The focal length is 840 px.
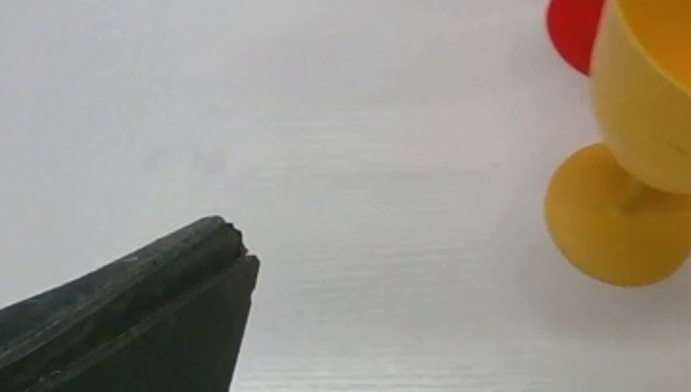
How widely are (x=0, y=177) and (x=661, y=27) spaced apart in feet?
0.993

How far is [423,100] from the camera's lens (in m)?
0.419

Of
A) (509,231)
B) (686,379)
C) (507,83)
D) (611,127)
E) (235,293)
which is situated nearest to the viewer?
(235,293)

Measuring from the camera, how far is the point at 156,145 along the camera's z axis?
419 millimetres

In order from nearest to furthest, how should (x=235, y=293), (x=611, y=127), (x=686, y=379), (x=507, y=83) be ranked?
(x=235, y=293)
(x=611, y=127)
(x=686, y=379)
(x=507, y=83)

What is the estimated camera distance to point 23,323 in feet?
0.345

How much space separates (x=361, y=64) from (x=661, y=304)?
0.190 metres

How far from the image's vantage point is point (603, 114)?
0.266 m

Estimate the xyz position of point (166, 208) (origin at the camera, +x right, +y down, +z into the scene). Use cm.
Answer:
(-7.9, 0.5, 40.5)

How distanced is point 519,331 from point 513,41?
15.5 cm

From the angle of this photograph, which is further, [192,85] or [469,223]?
[192,85]

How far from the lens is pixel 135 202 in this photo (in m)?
0.407

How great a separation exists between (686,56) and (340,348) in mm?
191

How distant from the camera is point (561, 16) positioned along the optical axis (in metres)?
0.431

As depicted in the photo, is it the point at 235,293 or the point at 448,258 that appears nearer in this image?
the point at 235,293

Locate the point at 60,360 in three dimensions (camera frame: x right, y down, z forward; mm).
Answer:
(-30, 17, 99)

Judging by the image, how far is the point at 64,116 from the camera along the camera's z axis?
1.404ft

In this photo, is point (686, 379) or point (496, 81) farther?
point (496, 81)

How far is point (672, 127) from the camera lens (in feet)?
0.779

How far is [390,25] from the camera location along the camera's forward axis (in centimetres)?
43.8

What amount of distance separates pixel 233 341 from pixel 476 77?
0.976 feet

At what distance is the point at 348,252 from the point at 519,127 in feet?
0.343

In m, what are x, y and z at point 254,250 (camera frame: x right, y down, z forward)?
(-0.039, 0.024, 0.393)
